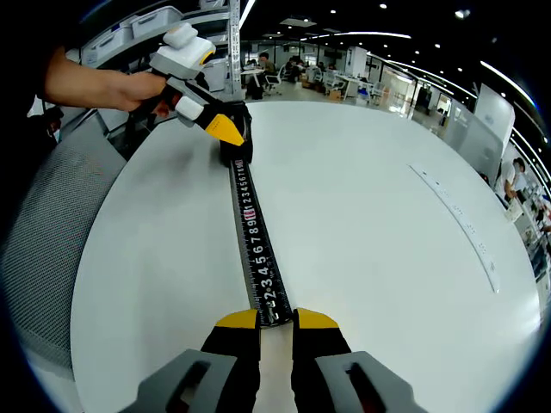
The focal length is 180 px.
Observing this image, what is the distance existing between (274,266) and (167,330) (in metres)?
0.104

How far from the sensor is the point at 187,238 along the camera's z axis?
0.535ft

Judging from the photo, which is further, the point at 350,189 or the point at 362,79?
the point at 362,79

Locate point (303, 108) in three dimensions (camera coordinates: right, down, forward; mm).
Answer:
(75, -326, 457)

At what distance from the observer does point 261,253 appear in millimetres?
143

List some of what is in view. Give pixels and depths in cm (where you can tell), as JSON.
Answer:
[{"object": "grey mesh chair", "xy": [43, 249]}, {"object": "case", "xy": [236, 154], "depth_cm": 23.0}, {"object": "blade", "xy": [256, 245], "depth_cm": 14.8}]

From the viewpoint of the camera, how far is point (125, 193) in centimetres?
20.7

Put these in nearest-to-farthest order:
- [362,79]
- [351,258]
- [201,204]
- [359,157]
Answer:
[351,258] < [201,204] < [359,157] < [362,79]

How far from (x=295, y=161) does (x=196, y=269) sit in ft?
0.642

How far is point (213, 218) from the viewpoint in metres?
0.181

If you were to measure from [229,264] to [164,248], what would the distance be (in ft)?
0.233

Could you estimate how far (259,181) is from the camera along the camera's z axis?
0.723 ft

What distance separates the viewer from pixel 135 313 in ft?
0.355

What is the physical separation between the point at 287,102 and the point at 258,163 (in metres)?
0.397

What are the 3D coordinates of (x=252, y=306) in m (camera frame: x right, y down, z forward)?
(-0.018, 0.063, 0.122)

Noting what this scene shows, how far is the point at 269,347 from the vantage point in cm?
10.7

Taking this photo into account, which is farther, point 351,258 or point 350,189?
point 350,189

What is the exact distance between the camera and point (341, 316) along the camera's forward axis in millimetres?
122
